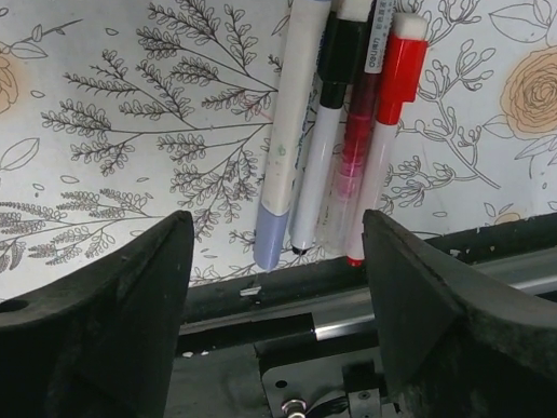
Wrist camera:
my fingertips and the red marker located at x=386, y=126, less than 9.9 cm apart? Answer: yes
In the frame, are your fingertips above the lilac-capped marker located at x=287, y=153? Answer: no
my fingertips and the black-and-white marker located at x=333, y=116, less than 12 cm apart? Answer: yes
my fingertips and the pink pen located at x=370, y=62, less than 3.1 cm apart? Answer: no
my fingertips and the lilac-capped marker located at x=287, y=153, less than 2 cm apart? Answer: no
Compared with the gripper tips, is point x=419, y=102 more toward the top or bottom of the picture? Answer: top
